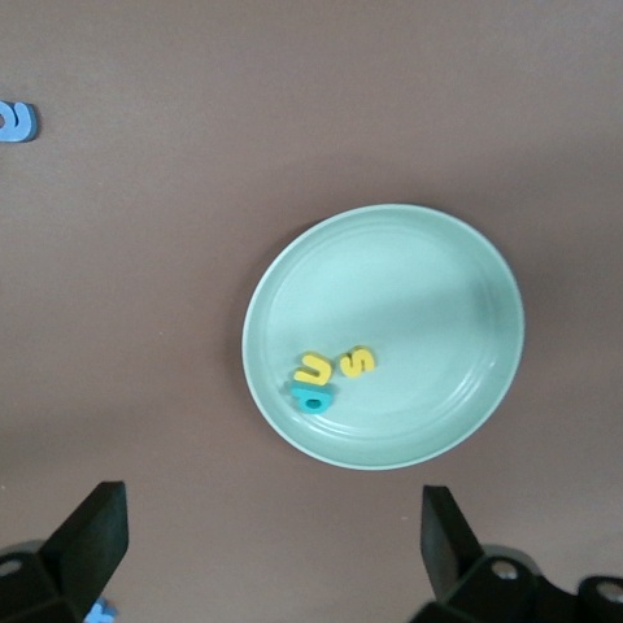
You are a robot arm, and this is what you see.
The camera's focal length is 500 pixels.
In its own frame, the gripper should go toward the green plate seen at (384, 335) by 6.7 centimeters right and 1.9 centimeters up.
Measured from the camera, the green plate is 37.3 centimeters away.
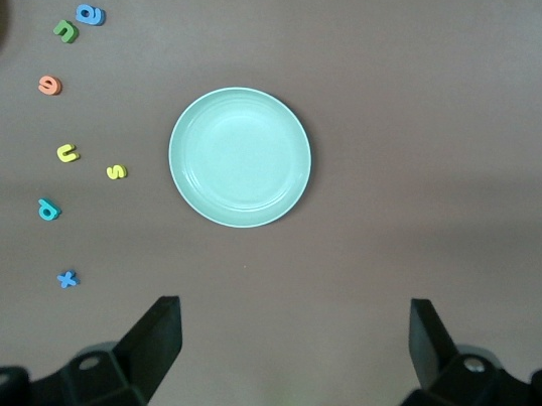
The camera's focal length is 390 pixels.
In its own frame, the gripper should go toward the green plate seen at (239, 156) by 10.9 centimeters left and 2.6 centimeters up.
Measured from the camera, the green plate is 56.5 centimeters away.
